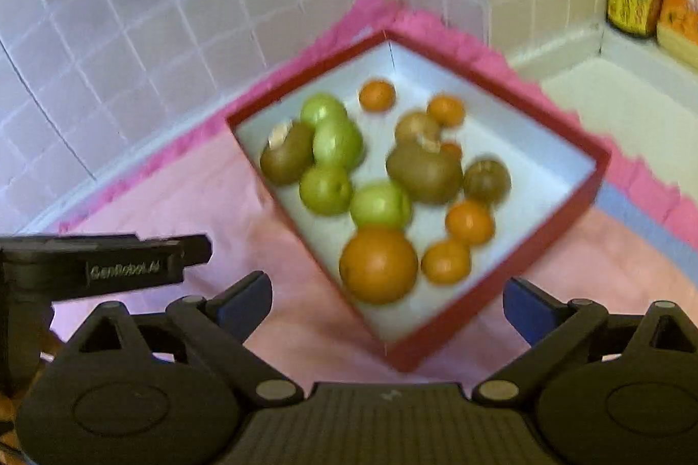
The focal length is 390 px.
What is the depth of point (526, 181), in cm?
34.7
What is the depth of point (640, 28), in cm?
43.9
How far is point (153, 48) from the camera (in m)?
0.387
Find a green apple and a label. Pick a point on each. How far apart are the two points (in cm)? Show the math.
Green apple: pixel (326, 190), depth ≈ 33.8 cm
Label: pixel (635, 4), depth ≈ 41.8 cm
Offset across the image ≈ 48.5 cm
Depth offset = 41.8 − 33.8 = 8.0 cm
Total distance = √(offset across the image² + depth offset²) = √(48.5² + 8.0²) = 49.2 cm
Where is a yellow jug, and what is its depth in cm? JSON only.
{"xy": [694, 6], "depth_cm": 34.3}
